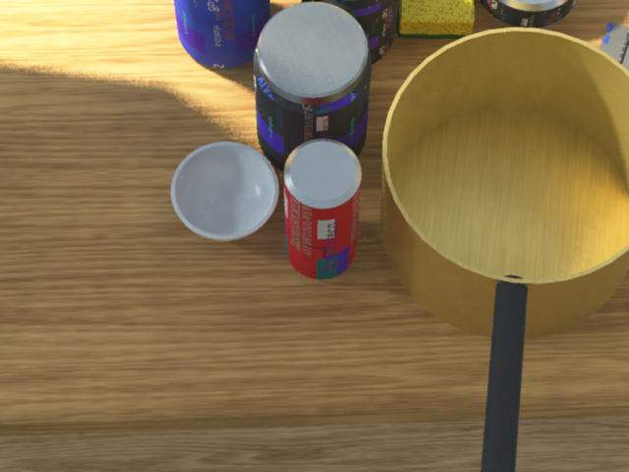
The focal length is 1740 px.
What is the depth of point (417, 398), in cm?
126.2
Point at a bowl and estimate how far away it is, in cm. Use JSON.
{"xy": [224, 191], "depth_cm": 132.4}
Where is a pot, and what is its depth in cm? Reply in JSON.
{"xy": [509, 197], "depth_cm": 132.4}
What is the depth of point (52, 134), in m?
1.347
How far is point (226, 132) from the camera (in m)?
1.349
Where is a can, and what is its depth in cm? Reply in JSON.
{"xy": [321, 207], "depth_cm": 118.0}
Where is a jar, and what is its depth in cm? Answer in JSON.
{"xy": [311, 80], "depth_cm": 121.9}
